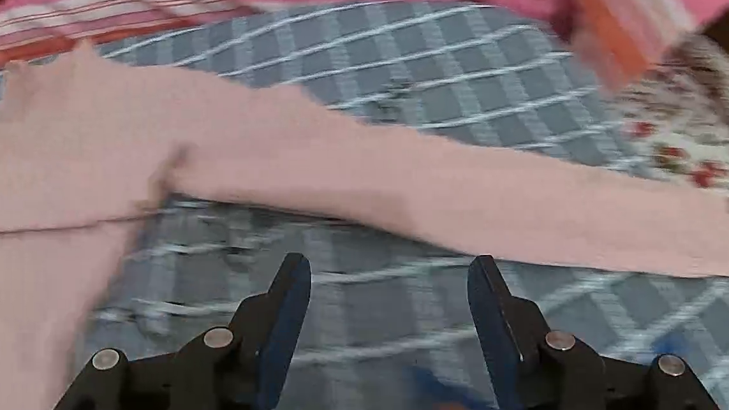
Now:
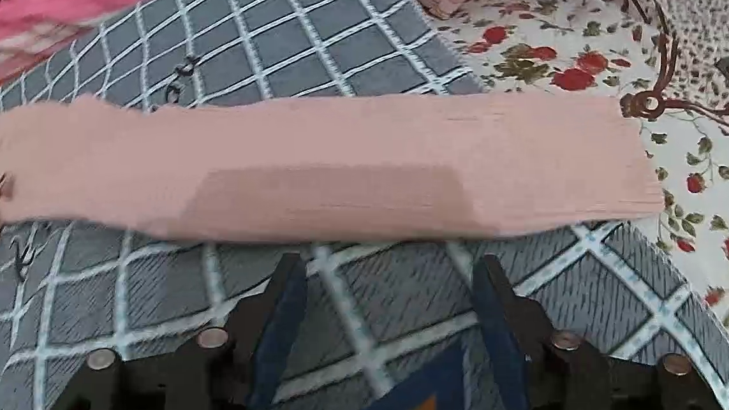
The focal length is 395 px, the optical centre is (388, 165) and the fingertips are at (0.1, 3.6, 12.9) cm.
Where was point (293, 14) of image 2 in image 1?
[503, 70]
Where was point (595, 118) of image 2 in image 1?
[717, 211]
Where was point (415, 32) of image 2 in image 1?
[601, 117]
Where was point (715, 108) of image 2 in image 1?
out of view
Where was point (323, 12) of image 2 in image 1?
[527, 75]
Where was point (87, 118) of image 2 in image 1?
[292, 111]
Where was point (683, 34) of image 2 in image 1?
out of view
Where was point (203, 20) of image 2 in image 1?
[405, 46]
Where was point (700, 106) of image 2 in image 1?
out of view
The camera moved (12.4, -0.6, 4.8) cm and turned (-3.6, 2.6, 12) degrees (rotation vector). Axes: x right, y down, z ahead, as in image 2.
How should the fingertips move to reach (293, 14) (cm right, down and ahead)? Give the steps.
In image 1: (503, 70)
Lens distortion: small
With the camera's turn undone = (503, 70) rotated by (3.6, -2.6, -12) degrees = (461, 24)
Disparity in x = 461 - 293 = 168 px
Pixels from centre = 461 - 388 = 73 px
Depth = (focal length * move right - pixels from centre * move ahead) / disparity = (395 * 12.4 - 73 * 4.8) / 168 = (4898 - 350.4) / 168 = 4547.6 / 168 = 27.1 cm
Right of the camera ~ -7.1 cm
Down from the camera ~ -11.1 cm
From the fingertips = (right, down, depth) - fingertips = (-7.1, -11.1, 27.1) - (0.1, 3.6, 12.9) = (-7.2, -14.7, 14.2) cm
Between the fingers? no
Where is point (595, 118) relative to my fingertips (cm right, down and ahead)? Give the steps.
In image 1: (717, 211)
Lens distortion: too large to triangulate
Depth ~ 16.6 cm
Right of the camera ~ 9.7 cm
Down from the camera ~ -2.2 cm
From the fingertips = (right, down, depth) - fingertips = (9.7, -2.2, 16.6) - (0.1, 3.6, 12.9) = (9.6, -5.8, 3.7) cm
Between the fingers? no
